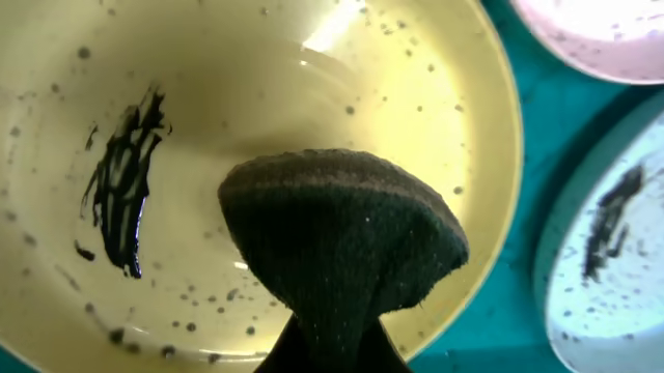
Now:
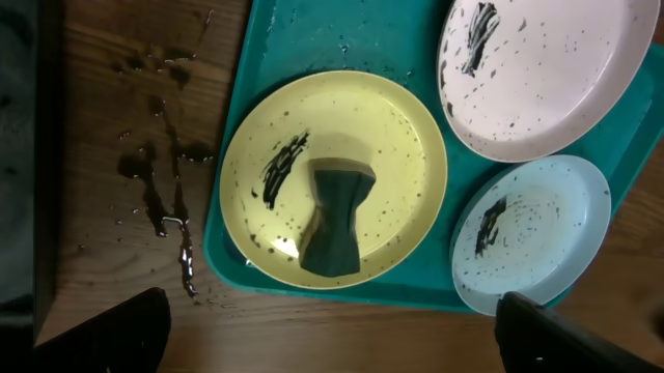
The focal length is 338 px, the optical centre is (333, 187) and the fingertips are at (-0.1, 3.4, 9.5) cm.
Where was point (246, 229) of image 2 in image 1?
[95, 324]
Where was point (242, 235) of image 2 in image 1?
[89, 338]
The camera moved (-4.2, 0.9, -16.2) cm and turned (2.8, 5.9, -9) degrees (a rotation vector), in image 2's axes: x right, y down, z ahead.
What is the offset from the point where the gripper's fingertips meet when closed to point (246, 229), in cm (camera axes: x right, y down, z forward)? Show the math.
Same point in image 1: (95, 324)
Lens distortion: small
Corrected for the turn = (95, 324) rotated by (-2.8, -5.9, 9) degrees = (10, 310)
Disparity in x = 10 - 246 = -236 px
Pixels from centre = 10 - 333 = -323 px
Depth = (focal length × move right - pixels from centre × move ahead) / disparity = (338 × (-4.2) - (-323) × (-16.2)) / (-236) = (-1419.6 - 5232.6) / (-236) = -6652.2 / (-236) = 28.2 cm
Right of the camera = (x - centre x) × depth / focal length = (246 - 333) × 28.2 / 338 = -7.3 cm
Down from the camera = (y - centre y) × depth / focal length = (229 - 187) × 28.2 / 338 = 3.5 cm
Offset = (right, down, depth) - fingertips = (-7.3, 3.5, 28.2) - (-0.1, 3.4, 9.5) = (-7.2, 0.1, 18.7) cm
If I closed now, would that point be between the fingertips? no
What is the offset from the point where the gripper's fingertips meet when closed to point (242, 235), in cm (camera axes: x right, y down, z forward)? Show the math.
Same point in image 1: (89, 338)
Lens distortion: small
Corrected for the turn = (89, 338) rotated by (-2.8, -5.9, 9) degrees = (0, 325)
Disparity in x = 0 - 242 = -242 px
Pixels from centre = 0 - 333 = -333 px
Depth = (focal length × move right - pixels from centre × move ahead) / disparity = (338 × (-4.2) - (-333) × (-16.2)) / (-242) = (-1419.6 - 5394.6) / (-242) = -6814.2 / (-242) = 28.2 cm
Right of the camera = (x - centre x) × depth / focal length = (242 - 333) × 28.2 / 338 = -7.6 cm
Down from the camera = (y - centre y) × depth / focal length = (235 - 187) × 28.2 / 338 = 4.0 cm
Offset = (right, down, depth) - fingertips = (-7.6, 4.0, 28.2) - (-0.1, 3.4, 9.5) = (-7.5, 0.6, 18.7) cm
If I closed now, would that point be between the fingertips? no
